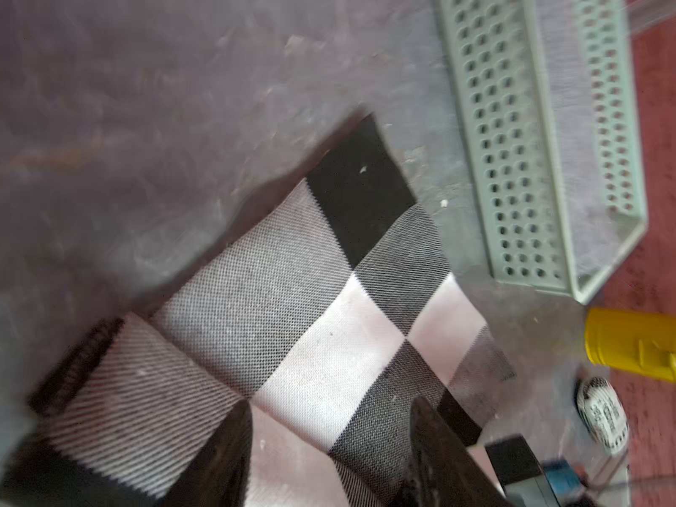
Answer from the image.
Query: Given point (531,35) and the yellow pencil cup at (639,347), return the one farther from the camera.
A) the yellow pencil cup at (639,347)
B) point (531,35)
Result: A
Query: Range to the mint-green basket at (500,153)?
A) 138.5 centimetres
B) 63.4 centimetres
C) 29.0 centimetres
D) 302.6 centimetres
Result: C
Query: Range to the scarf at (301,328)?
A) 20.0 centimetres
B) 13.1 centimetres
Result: A
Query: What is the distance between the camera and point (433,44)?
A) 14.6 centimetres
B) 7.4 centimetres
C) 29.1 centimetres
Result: C
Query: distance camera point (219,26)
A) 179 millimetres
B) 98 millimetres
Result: A
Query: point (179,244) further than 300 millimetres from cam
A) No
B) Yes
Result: A
